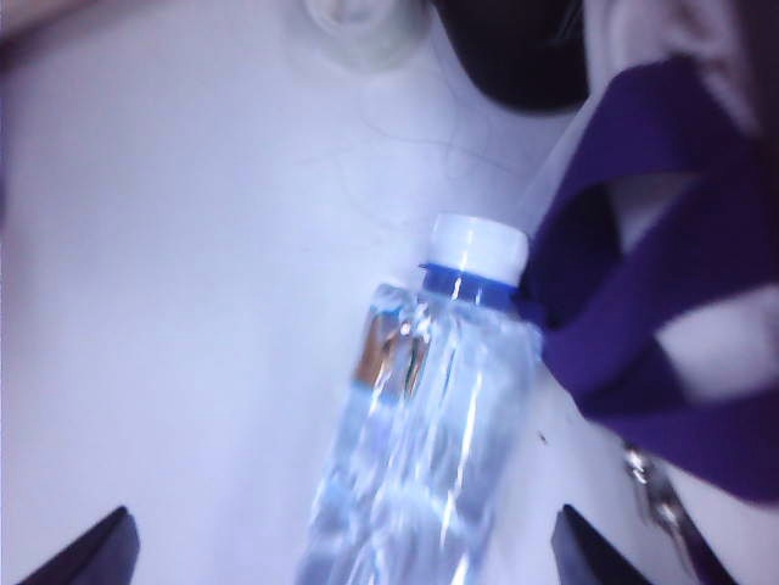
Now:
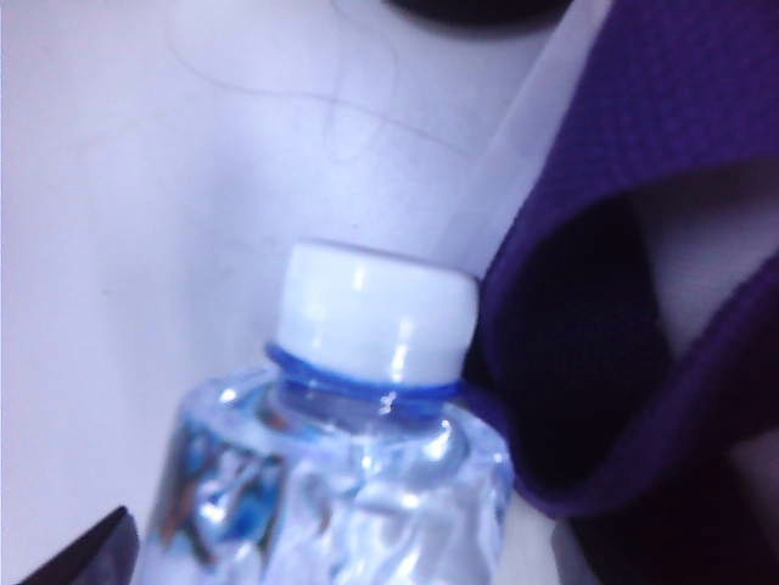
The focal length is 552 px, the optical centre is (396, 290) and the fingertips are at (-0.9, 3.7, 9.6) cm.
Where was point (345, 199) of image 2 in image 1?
[452, 200]
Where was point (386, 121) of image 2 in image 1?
[479, 158]
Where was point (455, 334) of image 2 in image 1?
[520, 260]
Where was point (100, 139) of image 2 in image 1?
[308, 161]
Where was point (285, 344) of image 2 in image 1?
[434, 259]
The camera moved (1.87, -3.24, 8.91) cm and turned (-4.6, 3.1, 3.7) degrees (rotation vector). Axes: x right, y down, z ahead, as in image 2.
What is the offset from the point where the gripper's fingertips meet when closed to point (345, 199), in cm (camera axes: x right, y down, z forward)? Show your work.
Same point in image 1: (452, 200)
Lens distortion: small
With the camera's turn undone = (452, 200) rotated by (4.6, -3.1, -3.7) degrees = (415, 152)
Disparity in x = 415 - 345 = 70 px
Pixels from centre = 415 - 396 = 19 px
Depth = (focal length · move right - pixels from centre · move ahead) / disparity = (552 · 1.87 - 19 · 8.91) / 70 = (1032.24 - 169.29) / 70 = 862.95 / 70 = 12.3 cm
Right of the camera = (x - centre x) · depth / focal length = (345 - 396) · 12.3 / 552 = -1.1 cm
Down from the camera = (y - centre y) · depth / focal length = (199 - 290) · 12.3 / 552 = -2.0 cm
Offset = (right, down, depth) - fingertips = (-1.1, -2.0, 12.3) - (-0.9, 3.7, 9.6) = (-0.2, -5.7, 2.7) cm
Between the fingers? no
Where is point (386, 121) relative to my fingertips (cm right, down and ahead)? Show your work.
Same point in image 1: (479, 158)
Lens distortion: small
With the camera's turn undone = (479, 158) rotated by (4.6, -3.1, -3.7) degrees = (440, 107)
Disparity in x = 440 - 386 = 54 px
Pixels from centre = 440 - 396 = 44 px
Depth = (focal length · move right - pixels from centre · move ahead) / disparity = (552 · 1.87 - 44 · 8.91) / 54 = (1032.24 - 392.04) / 54 = 640.2 / 54 = 11.9 cm
Right of the camera = (x - centre x) · depth / focal length = (386 - 396) · 11.9 / 552 = -0.2 cm
Down from the camera = (y - centre y) · depth / focal length = (121 - 290) · 11.9 / 552 = -3.6 cm
Offset = (right, down, depth) - fingertips = (-0.2, -3.6, 11.9) - (-0.9, 3.7, 9.6) = (0.7, -7.3, 2.3) cm
Between the fingers? no
